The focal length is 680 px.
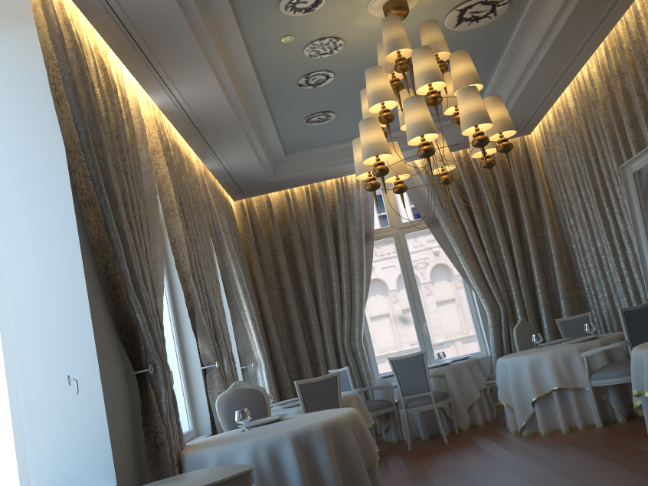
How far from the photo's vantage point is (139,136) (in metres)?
6.37

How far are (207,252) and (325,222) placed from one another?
3.38m

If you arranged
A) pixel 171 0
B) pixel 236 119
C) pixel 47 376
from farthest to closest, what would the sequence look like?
pixel 236 119
pixel 171 0
pixel 47 376

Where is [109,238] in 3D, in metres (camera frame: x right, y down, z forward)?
(-1.48, -0.03, 4.71)

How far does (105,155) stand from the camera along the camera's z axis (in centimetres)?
488

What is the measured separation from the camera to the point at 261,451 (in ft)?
14.8

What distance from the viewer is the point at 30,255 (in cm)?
451

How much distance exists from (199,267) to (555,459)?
3939 millimetres

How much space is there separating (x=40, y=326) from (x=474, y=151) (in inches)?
157

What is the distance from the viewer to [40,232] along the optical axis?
4534 millimetres

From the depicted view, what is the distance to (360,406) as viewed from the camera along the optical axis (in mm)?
7655

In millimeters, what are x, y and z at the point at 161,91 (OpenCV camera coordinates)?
(-1567, -1456, 6521)

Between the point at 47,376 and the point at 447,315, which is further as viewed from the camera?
the point at 447,315

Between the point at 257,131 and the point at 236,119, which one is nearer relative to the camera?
the point at 236,119

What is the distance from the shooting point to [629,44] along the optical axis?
24.5ft

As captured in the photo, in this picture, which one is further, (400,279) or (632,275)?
(400,279)

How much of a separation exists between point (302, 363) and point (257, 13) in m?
5.96

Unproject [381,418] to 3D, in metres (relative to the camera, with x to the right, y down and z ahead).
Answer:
(0.79, 2.39, 9.31)

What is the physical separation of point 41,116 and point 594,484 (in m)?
4.61

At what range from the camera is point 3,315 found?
4457 mm

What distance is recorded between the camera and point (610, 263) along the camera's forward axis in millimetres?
9216

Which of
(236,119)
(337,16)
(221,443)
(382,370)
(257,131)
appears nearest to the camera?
(221,443)

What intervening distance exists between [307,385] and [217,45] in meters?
3.29
